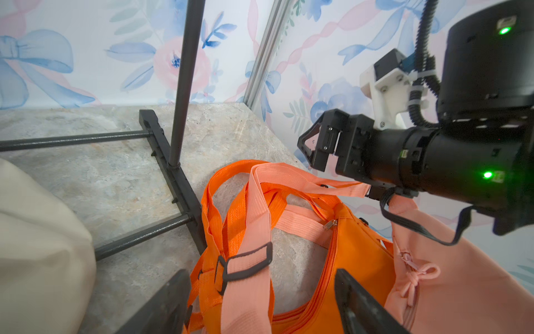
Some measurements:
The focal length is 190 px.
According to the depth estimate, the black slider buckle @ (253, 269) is one hundred sixty-one millimetres from the camera.
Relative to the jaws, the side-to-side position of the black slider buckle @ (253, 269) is nine millimetres to the left.
